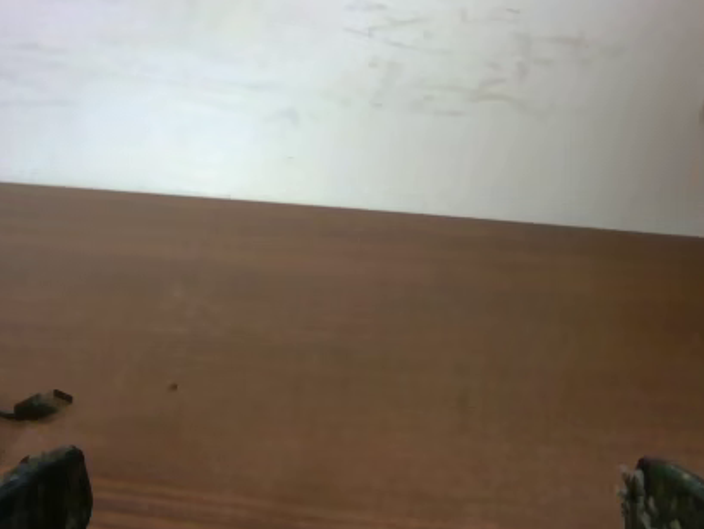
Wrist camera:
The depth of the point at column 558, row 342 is 43 cm.
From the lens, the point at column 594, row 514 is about 29 cm away.
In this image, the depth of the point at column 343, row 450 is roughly 32 cm.
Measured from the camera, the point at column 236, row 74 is 57 cm away.
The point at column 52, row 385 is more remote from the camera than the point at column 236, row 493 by 6 cm.
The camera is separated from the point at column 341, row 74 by 56 cm.
